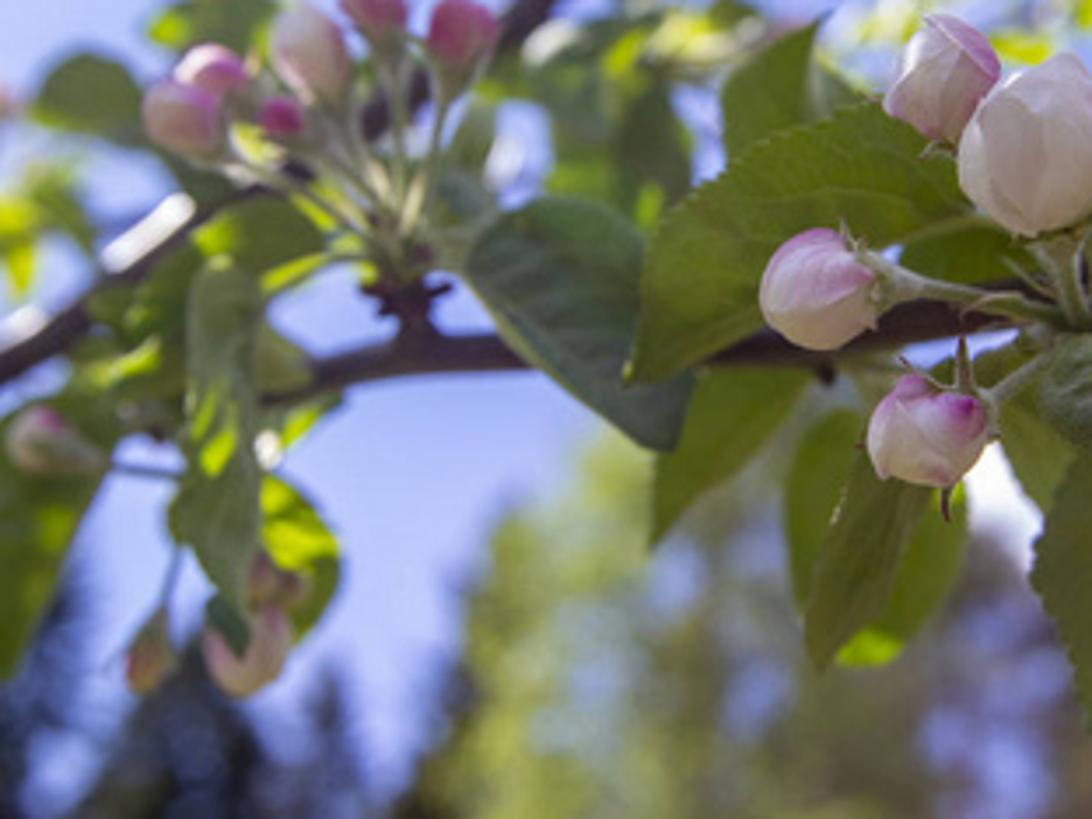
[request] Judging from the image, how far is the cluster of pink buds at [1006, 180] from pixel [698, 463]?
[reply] 4.6 inches
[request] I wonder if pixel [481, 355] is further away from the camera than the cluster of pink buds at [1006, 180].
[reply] yes
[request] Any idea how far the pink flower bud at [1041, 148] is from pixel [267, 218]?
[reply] 5.9 inches
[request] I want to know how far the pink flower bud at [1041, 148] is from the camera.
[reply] 7.2 inches
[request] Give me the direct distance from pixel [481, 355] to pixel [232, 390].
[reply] 1.3 inches
